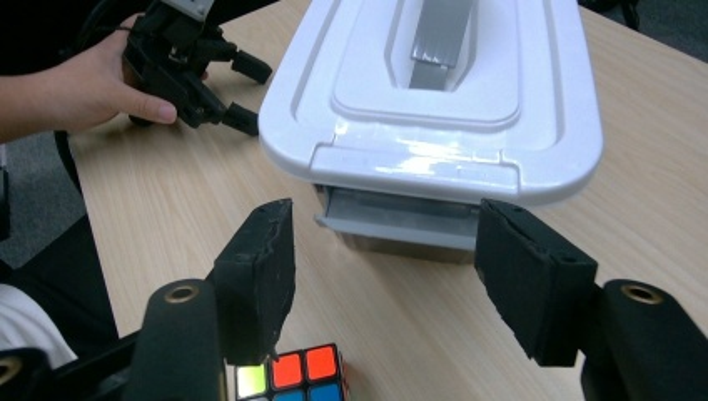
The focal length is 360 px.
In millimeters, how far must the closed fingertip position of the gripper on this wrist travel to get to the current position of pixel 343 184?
64

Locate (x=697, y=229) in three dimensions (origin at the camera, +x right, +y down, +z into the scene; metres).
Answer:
(0.263, 0.023, 0.276)

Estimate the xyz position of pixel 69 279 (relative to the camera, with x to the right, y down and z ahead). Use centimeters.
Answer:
(-28.0, 7.9, 35.4)

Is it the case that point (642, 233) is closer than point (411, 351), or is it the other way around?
point (411, 351)

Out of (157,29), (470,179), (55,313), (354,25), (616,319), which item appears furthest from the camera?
(55,313)

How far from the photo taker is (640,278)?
0.258 meters

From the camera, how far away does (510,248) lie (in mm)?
83

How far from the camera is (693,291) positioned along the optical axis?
25.1 centimetres

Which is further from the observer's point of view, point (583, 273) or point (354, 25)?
point (354, 25)

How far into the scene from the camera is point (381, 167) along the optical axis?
16.7cm

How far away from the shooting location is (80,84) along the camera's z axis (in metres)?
0.302

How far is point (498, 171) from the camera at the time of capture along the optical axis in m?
0.161

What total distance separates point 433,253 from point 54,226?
4.283ft

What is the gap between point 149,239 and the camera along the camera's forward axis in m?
0.310

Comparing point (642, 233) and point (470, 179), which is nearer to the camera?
point (470, 179)

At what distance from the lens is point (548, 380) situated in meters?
0.228

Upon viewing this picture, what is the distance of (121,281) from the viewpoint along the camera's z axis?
0.953 ft

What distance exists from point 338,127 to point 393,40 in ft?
0.246

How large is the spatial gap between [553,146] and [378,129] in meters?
0.082

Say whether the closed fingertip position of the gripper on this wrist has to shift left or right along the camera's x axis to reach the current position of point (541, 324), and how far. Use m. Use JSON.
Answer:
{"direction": "right", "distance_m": 0.029}

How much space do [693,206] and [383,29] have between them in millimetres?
283

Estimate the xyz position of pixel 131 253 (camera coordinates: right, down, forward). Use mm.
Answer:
(-187, 45, 304)

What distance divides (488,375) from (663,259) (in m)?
0.160

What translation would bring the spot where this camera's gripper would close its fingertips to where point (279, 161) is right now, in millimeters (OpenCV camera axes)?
(-45, -26, 65)

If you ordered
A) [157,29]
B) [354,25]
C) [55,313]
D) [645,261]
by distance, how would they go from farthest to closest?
[55,313], [157,29], [645,261], [354,25]

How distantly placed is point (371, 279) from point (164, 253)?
17.5 cm

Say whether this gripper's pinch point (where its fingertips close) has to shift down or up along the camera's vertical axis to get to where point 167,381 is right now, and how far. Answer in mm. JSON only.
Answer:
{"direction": "down", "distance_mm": 17}
